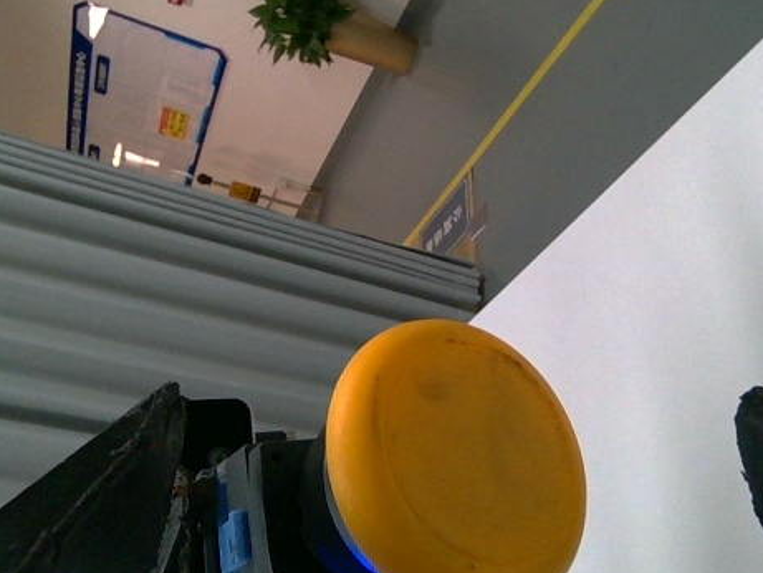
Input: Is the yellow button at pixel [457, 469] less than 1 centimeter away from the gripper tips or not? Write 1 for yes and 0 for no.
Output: 0
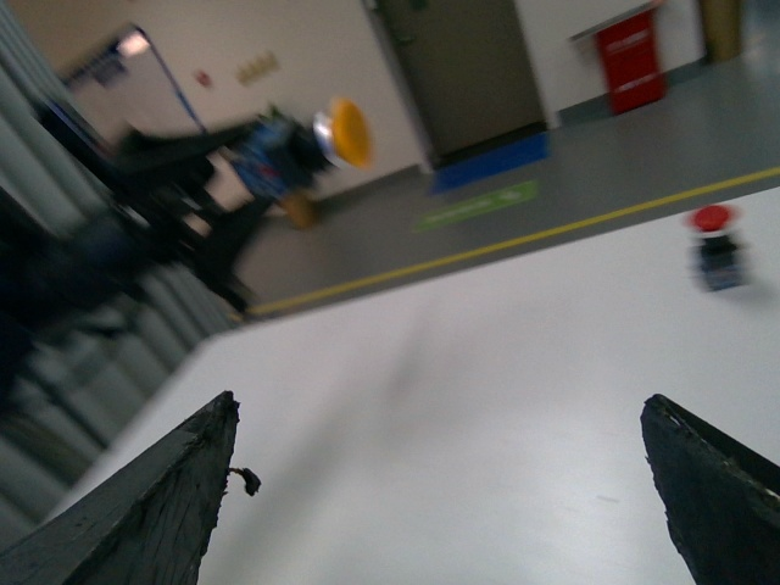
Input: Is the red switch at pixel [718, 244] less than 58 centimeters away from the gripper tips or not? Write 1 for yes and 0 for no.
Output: 1
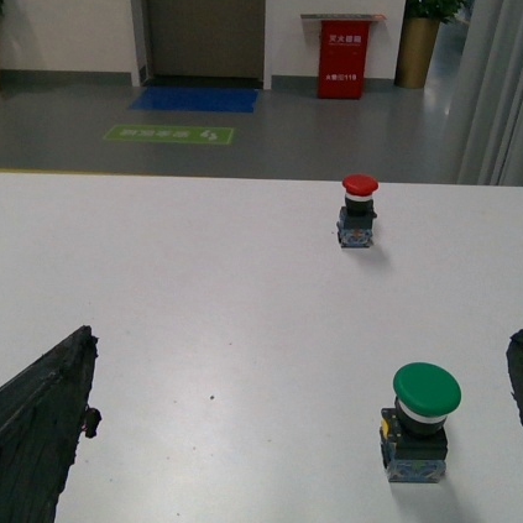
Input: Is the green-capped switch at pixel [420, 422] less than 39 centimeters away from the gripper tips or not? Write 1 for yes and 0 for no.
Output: 1
